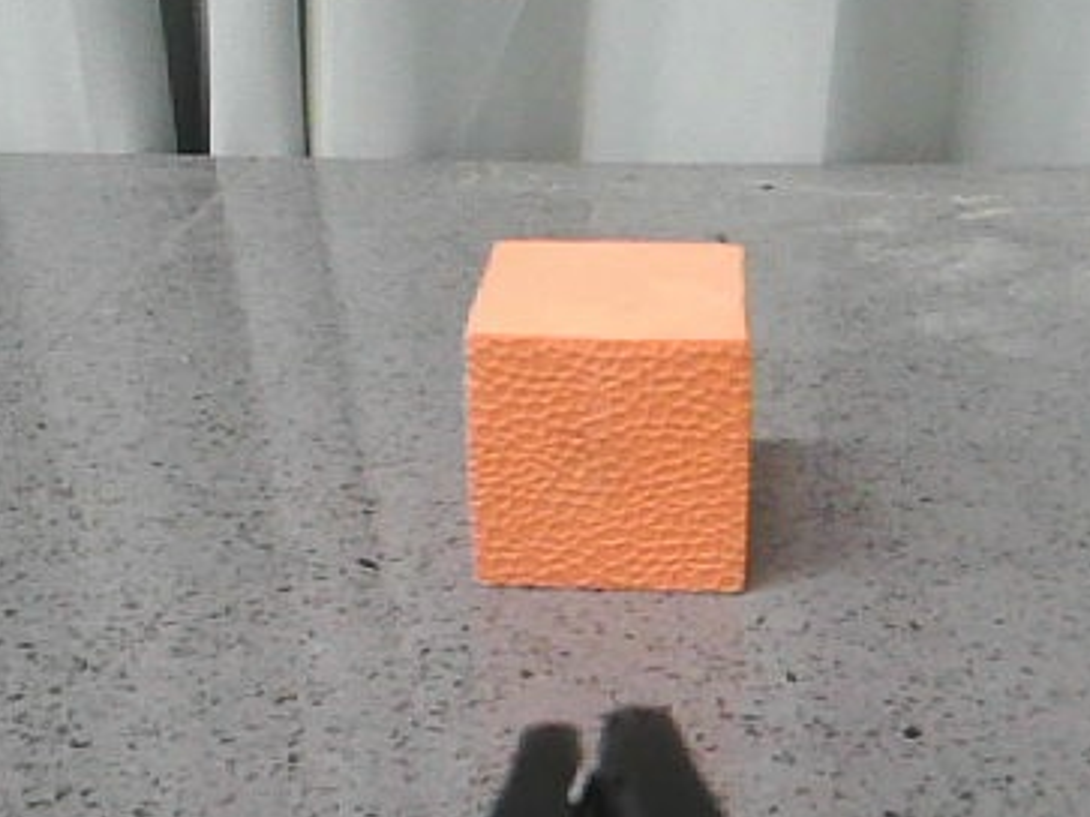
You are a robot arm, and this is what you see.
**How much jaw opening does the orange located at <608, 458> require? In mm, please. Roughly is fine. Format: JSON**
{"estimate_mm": 59}

